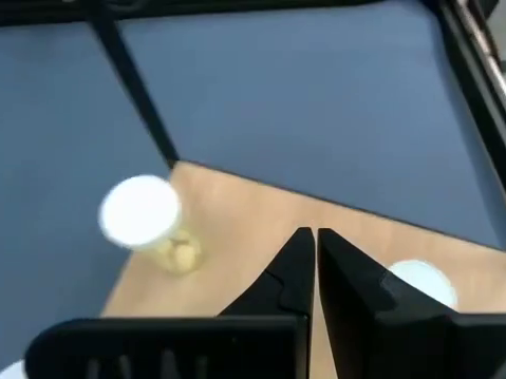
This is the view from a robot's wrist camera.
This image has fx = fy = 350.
Question: Estimate the camera's range to the white cap located at [139, 210]. Answer in centimetres.
Answer: Around 12 cm

Question: Planning a pinch grasp on the white cap located at [139, 210]: how wide is it? Answer in centimetres.
Answer: Around 3 cm

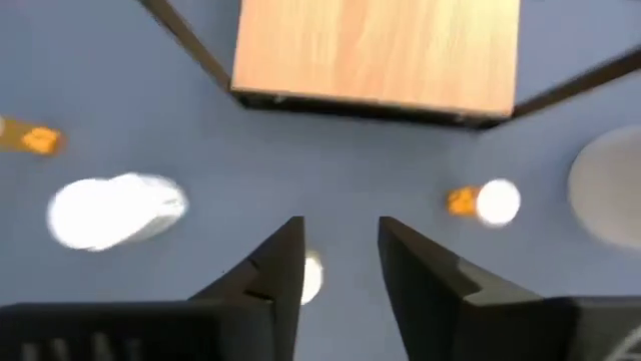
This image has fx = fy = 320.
Question: Estimate the camera's range to the yellowish bottle located at [25, 136]. Answer in centimetres.
Answer: Around 25 cm

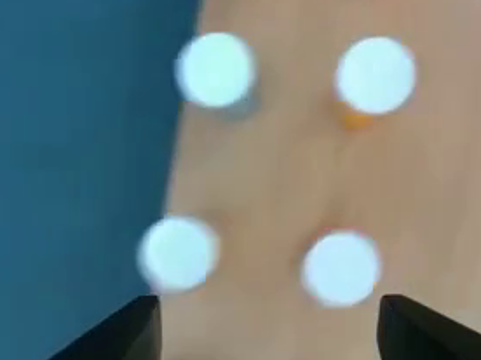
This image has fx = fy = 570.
Question: Estimate the camera's range to the white cap located at [375, 77]. Answer in centimetres.
Answer: Around 20 cm

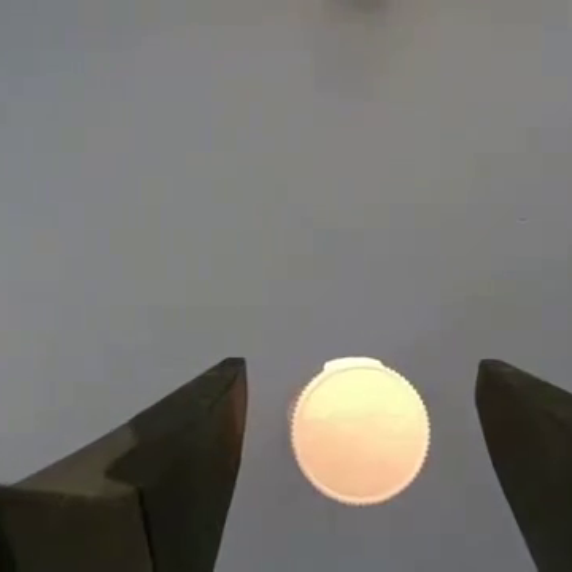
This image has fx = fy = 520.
Question: Estimate the camera's range to the white cap. Answer in centimetres.
Answer: Around 10 cm

